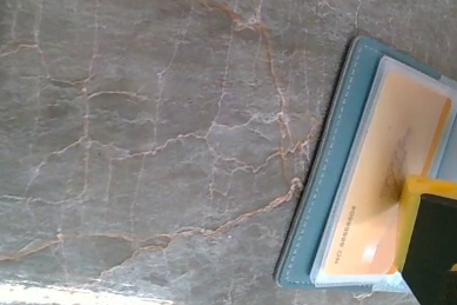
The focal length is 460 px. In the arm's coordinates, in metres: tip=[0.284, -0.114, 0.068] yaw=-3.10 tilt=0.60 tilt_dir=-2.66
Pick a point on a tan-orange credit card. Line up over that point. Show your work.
Tan-orange credit card: pixel (403, 133)
Where the gripper would land: (114, 190)
Gap right in the picture ≈ 0.120 m
Gap up in the picture ≈ 0.003 m
Picture right, in the arm's axes = (cos(yaw), sin(yaw)) = (cos(-3.10), sin(-3.10)) = (-0.999, -0.042)
Picture up, in the arm's axes = (-sin(yaw), cos(yaw)) = (0.042, -0.999)
Move = gap right × picture right + gap up × picture up = 0.120 × (-0.999, -0.042) + 0.003 × (0.042, -0.999) = (-0.120, -0.008) m
Goal = tip + move = (0.284, -0.114) + (-0.120, -0.008) = (0.164, -0.122) m
Distance to move = √((-0.120)² + (-0.008)²) = 0.120 m
Lined up before the move (within 0.02 m)? 0.120 ≥ 0.02, so no
